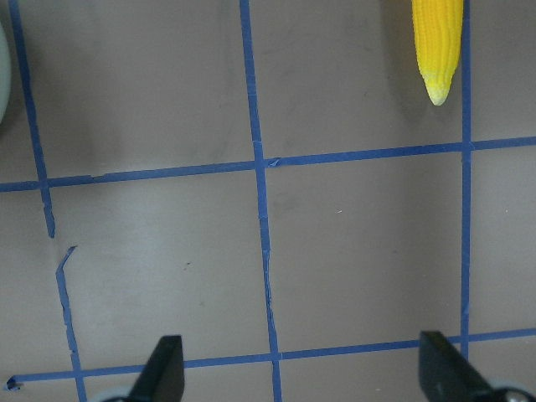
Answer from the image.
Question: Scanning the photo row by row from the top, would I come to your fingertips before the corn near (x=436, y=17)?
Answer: Nope.

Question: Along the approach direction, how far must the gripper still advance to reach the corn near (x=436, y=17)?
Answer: 9.7 in or so.

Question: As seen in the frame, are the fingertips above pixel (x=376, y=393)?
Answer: Yep.

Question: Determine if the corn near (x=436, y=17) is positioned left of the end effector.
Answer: nope

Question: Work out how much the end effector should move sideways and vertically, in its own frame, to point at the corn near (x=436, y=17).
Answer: Move 5.9 in right and 8.5 in up.

